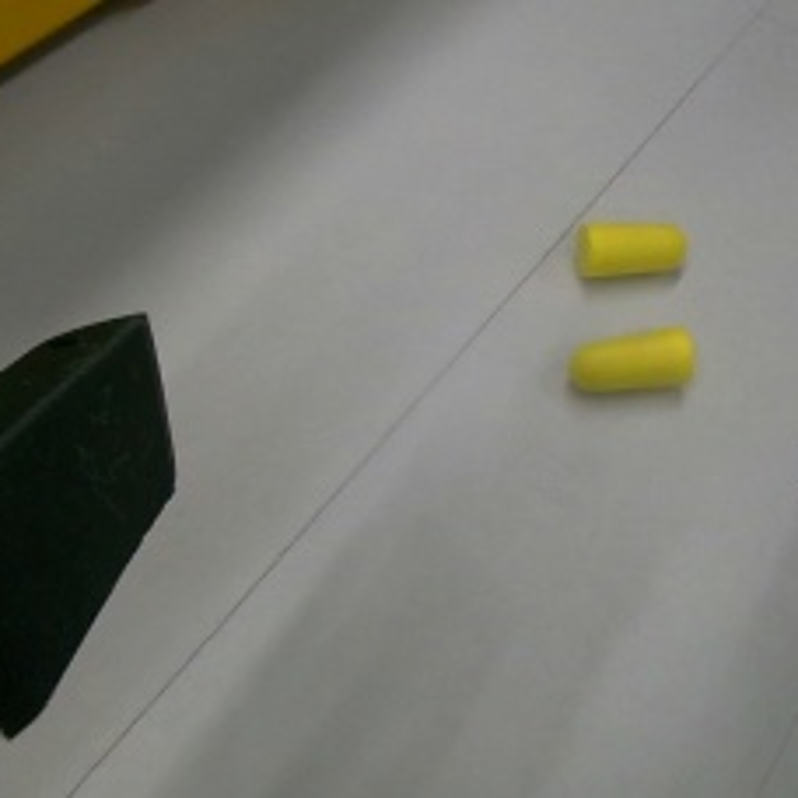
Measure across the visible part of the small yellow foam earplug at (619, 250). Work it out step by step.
Physical size ≈ 2.5 cm
Endpoints: (579, 250), (684, 250)
Apparent size = 684 - 579 = 105 px
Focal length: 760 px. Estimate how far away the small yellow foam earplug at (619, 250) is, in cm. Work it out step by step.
Distance = focal length × physical size / apparent size = 760 × 2.5 / 105 = 18.1 cm
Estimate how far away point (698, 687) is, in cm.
13.6
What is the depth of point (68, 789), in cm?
12.7
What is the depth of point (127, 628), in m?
0.139
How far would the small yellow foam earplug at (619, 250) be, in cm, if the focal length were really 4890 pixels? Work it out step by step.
Distance = focal length × physical size / apparent size = 4890 × 2.5 / 105 = 116.4 cm
